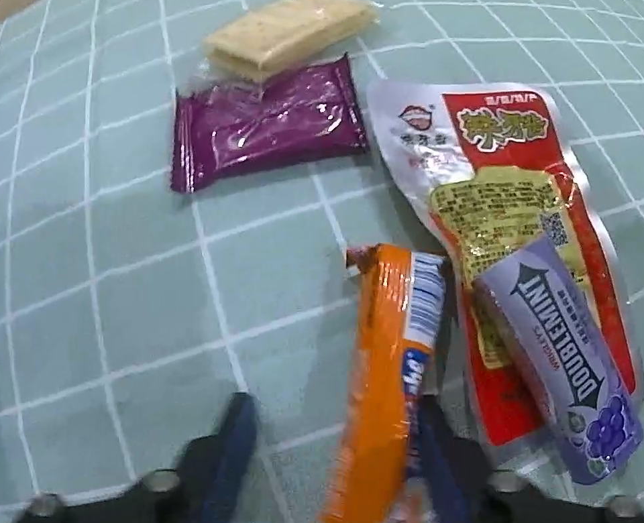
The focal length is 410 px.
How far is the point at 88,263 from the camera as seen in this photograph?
0.133 metres

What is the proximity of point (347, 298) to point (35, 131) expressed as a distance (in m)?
0.172

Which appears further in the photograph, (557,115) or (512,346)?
(557,115)

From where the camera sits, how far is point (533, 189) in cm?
13.1

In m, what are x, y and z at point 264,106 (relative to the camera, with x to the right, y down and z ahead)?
(-0.021, -0.056, 0.141)

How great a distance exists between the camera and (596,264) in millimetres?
122

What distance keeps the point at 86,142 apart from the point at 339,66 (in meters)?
0.112

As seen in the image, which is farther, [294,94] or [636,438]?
[294,94]

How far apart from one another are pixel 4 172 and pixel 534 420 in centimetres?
24.2

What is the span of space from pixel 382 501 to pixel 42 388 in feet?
0.389

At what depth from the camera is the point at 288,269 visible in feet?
0.430

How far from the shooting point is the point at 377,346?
10.6cm

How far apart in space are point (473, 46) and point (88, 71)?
19.6cm

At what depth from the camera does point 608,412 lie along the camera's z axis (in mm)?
95

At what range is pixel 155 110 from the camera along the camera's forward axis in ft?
0.521

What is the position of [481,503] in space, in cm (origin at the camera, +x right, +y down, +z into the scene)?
(3.2, 4.8, 6.8)

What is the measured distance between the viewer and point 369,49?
0.171m

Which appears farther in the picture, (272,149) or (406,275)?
(272,149)

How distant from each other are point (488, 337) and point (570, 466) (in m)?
0.052

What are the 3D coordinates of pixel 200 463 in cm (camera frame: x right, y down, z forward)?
(-2.7, 4.4, 8.0)

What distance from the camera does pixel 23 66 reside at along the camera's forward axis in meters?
0.183
